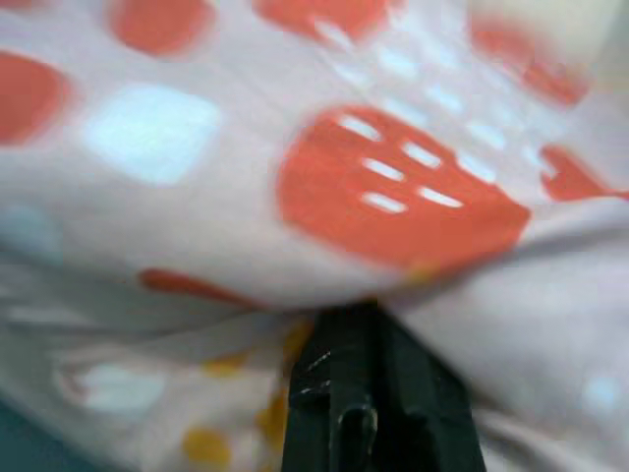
i need the depth for the spot at pixel 592,300
The depth is 72 millimeters.
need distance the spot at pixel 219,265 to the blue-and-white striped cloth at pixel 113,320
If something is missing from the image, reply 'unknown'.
unknown
distance from camera to the spotted cloth at pixel 393,197? If something is missing from the image, reply 'unknown'.
The spotted cloth at pixel 393,197 sits about 72 millimeters away.
How far away from the viewer does the spot at pixel 433,315 sit?
The camera is 69 millimeters from the spot at pixel 433,315.
